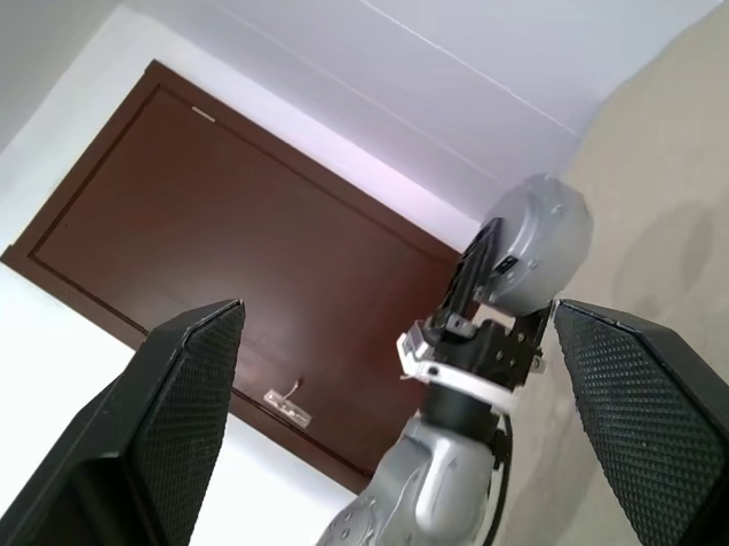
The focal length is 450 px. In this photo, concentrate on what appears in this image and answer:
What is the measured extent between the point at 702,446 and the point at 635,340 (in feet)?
0.062

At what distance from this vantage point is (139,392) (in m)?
0.063

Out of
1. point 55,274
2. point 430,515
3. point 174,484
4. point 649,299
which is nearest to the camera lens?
point 174,484

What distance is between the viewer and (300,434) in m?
1.129

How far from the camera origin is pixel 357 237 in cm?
121.8

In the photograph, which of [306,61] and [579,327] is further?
[306,61]

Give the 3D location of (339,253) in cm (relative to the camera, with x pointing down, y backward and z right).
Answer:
(-5.1, -120.4, -6.6)

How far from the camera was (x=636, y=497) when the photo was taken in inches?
2.93

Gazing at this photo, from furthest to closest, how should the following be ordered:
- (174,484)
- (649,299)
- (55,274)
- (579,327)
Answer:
(55,274) > (649,299) > (579,327) > (174,484)

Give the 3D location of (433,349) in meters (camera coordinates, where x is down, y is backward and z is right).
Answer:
(0.045, -0.268, 0.040)

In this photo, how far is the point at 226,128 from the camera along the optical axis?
3.977 ft

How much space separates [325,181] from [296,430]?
654 mm

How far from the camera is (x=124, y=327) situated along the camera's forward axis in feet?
3.598

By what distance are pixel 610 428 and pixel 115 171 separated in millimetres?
1305

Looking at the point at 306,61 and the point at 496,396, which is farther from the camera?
the point at 306,61

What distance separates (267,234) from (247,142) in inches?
10.21

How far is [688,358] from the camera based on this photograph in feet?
0.237

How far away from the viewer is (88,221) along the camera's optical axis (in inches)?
44.35

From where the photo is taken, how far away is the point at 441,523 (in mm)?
235

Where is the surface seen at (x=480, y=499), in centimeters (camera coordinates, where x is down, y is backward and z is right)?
(12.5, -24.8, 6.4)

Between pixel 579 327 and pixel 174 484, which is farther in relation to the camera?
pixel 579 327

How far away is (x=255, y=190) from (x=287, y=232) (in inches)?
5.60

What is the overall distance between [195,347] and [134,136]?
1292 millimetres
